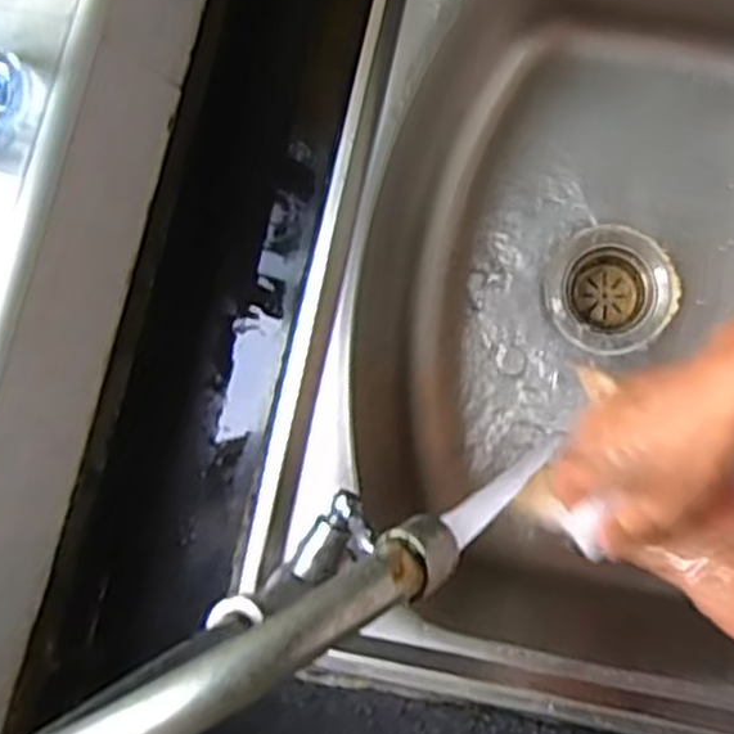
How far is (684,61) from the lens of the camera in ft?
2.127

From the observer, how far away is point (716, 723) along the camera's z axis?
0.520 metres

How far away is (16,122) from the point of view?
454 millimetres

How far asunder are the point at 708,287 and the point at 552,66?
0.245 metres

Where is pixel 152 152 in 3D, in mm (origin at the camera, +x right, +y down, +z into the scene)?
(-131, -141, 539)

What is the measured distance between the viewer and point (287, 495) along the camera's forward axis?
1.963ft

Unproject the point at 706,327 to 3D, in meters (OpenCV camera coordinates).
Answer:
(0.299, -0.034, 0.676)

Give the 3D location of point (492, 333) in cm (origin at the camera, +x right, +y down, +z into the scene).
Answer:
(11.5, -3.3, 72.2)

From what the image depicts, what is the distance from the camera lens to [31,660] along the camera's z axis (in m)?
0.565

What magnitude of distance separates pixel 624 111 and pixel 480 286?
0.207 m

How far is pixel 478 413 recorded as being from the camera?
0.725m

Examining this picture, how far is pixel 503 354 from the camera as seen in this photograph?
720 mm

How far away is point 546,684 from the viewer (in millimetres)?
545

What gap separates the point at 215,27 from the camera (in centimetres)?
55.1
